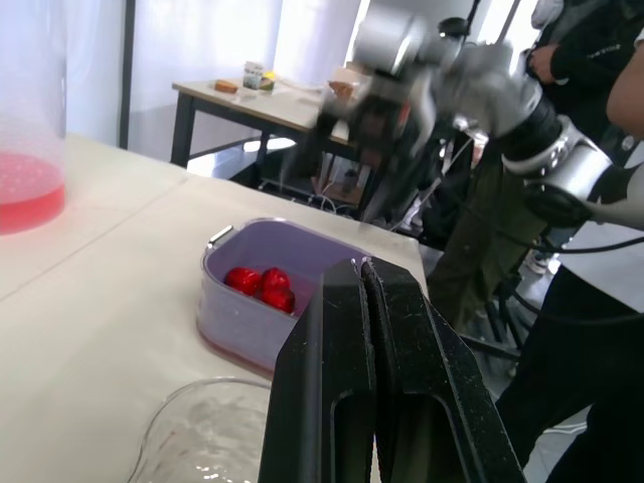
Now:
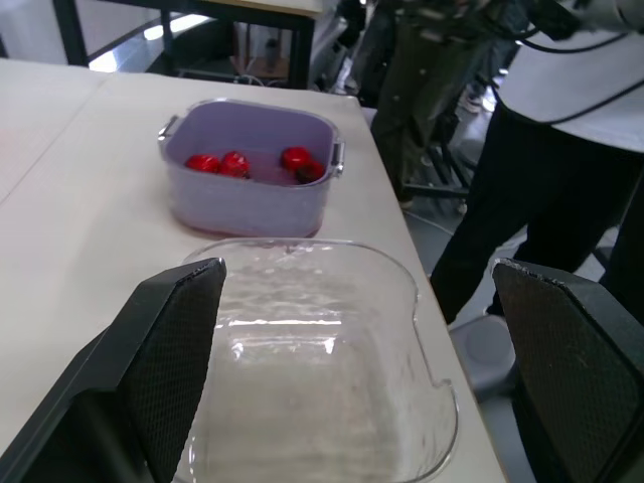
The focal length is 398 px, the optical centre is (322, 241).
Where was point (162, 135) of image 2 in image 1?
[212, 243]
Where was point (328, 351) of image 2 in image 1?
out of view
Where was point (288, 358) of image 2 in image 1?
out of view
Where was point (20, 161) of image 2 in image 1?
[83, 237]
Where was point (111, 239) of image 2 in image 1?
[127, 335]
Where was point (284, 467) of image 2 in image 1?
out of view
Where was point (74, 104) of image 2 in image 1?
[153, 195]
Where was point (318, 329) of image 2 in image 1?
out of view
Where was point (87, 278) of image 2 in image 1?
[85, 372]
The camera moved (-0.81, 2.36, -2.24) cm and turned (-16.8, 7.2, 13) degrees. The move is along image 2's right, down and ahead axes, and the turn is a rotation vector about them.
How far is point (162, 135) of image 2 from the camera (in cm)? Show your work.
Match in image 1: (212, 243)
Lens distortion: small
Without the rotation = (212, 243) rotated by (16.8, -7.2, -13) degrees = (141, 155)
Shift in x = 141 - 162 = -21 px
Pixels from centre = 141 - 322 = -181 px
Depth = (focal length × move right - pixels from centre × move ahead) / shift = (398 × (-0.81) - (-181) × (-2.24)) / (-21) = (-322.38 - 405.44) / (-21) = -727.82 / (-21) = 34.7 cm
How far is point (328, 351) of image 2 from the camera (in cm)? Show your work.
Match in image 1: out of view, so can't triangulate
Depth ≈ 28.6 cm
